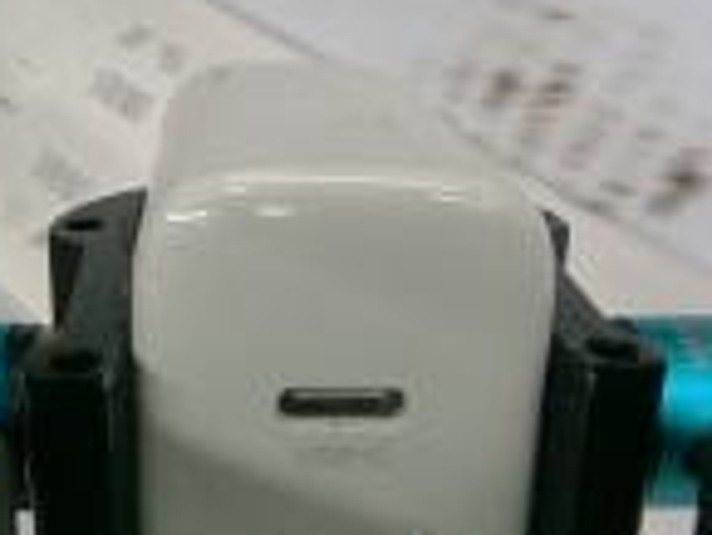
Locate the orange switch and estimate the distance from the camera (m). I can't see the orange switch here.
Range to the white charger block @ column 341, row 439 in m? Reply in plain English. Measured from the camera, the white charger block @ column 341, row 439 is 0.082 m away.
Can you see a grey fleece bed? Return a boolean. False
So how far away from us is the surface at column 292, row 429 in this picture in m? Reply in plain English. The surface at column 292, row 429 is at a depth of 0.081 m.
